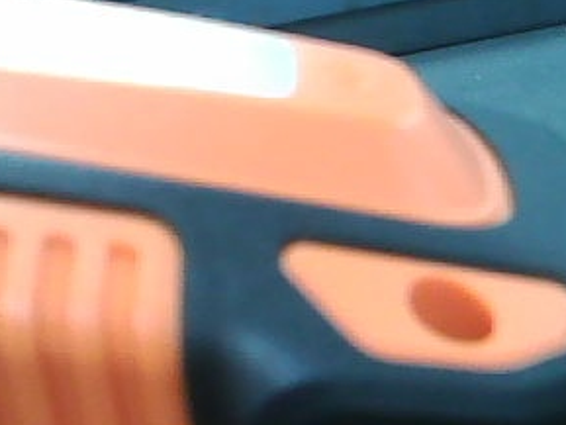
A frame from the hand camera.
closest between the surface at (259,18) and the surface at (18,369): The surface at (18,369)
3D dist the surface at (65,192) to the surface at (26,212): 0.3cm
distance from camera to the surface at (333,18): 72.3cm
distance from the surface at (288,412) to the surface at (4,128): 2.9cm
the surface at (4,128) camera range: 6.8cm
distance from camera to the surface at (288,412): 5.8cm
